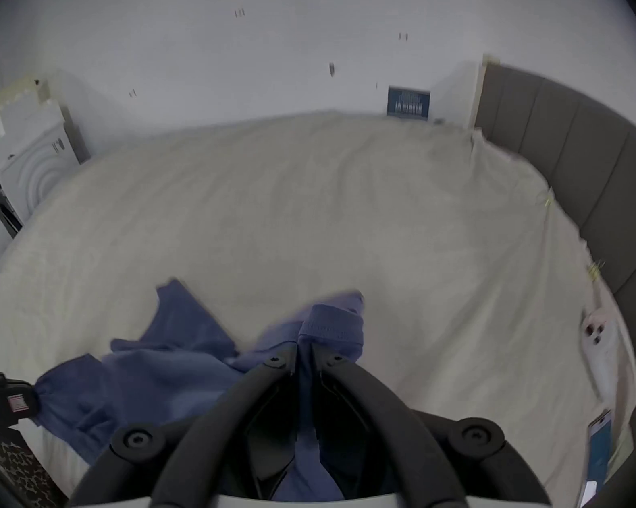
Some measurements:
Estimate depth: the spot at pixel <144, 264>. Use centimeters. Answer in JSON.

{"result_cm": 29.4}

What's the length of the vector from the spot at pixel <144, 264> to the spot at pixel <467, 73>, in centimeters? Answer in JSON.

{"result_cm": 120.5}

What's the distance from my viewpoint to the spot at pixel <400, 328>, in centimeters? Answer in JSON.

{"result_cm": 22.9}

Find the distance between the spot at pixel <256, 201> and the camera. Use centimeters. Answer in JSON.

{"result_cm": 38.0}

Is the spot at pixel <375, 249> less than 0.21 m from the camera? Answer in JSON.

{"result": false}

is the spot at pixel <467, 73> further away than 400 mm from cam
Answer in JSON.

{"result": true}

